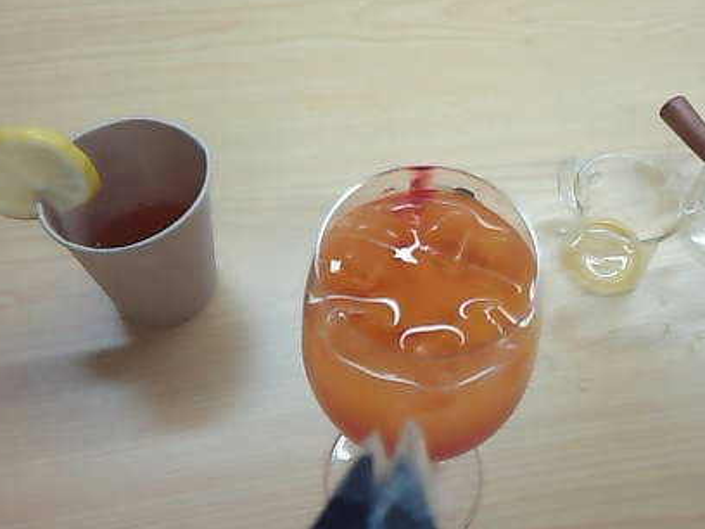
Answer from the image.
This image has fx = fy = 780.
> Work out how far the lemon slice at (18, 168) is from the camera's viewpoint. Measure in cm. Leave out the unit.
34.0
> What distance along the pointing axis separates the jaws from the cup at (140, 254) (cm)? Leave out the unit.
21.9
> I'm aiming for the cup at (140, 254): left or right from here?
left
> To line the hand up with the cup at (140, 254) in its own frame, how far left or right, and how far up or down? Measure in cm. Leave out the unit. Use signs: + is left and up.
[+13.2, -11.9]
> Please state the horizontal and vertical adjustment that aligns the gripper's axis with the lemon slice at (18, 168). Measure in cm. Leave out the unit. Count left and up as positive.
[+18.2, -8.3]
